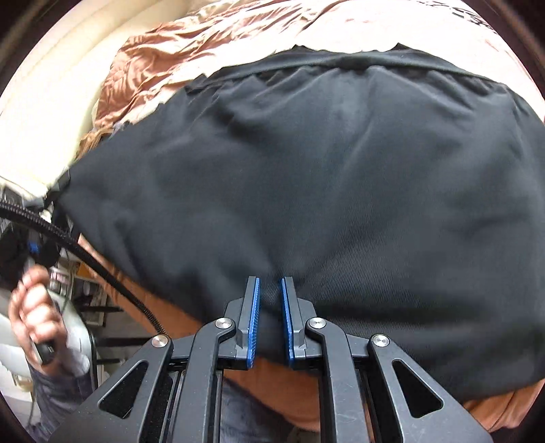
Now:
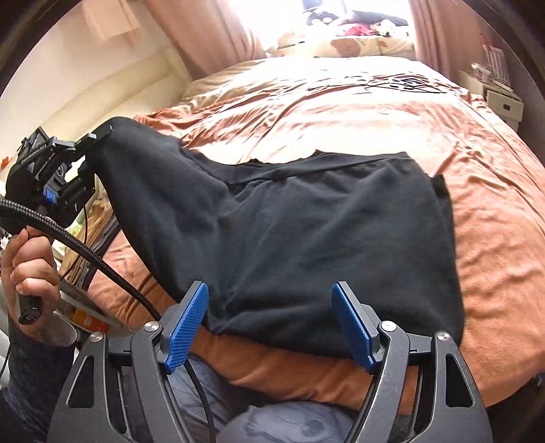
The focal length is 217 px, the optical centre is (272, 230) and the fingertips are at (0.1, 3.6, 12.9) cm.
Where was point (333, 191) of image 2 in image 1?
[452, 100]
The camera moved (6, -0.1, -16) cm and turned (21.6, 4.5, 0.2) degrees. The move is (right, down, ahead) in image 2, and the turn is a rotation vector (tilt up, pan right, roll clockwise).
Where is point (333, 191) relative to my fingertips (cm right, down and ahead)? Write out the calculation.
Same point in image 1: (452, 100)
Lens distortion: too large to triangulate
Estimated depth ≈ 32.7 cm
Right of the camera ≈ 9.6 cm
Down from the camera ≈ -6.2 cm
From the fingertips = (right, down, depth) − fingertips = (9.6, -6.2, 32.7) − (0.1, 3.6, 12.9) = (9.5, -9.8, 19.8) cm
Would closing now pinch that exact spot? no
